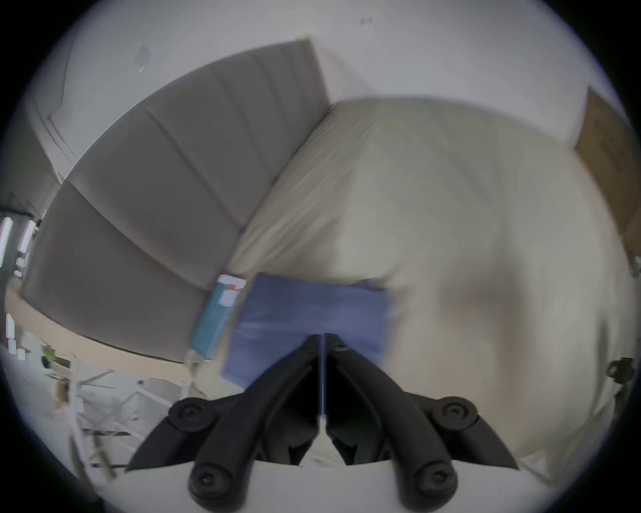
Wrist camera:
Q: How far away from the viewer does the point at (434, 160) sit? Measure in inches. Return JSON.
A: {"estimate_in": 15}
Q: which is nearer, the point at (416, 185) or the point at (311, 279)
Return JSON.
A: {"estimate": "point at (311, 279)"}
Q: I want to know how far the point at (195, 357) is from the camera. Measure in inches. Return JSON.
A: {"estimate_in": 11}
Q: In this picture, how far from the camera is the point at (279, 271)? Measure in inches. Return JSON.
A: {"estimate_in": 13}
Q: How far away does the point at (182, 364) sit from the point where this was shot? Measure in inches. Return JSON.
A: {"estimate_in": 11}
